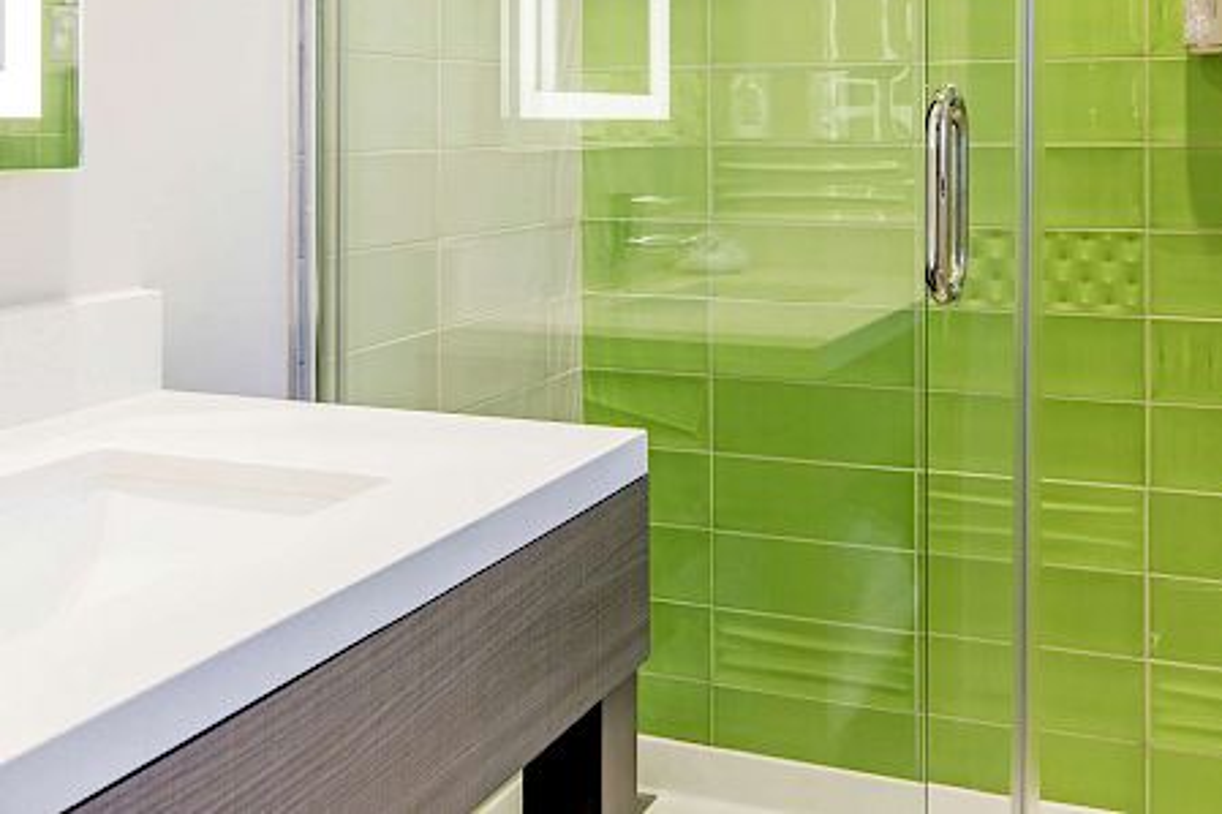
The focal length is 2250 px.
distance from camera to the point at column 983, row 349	8.4 feet
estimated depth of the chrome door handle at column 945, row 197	8.1 feet
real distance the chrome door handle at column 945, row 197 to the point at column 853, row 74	0.6 feet
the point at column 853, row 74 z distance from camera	8.0 feet
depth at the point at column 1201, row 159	10.1 feet
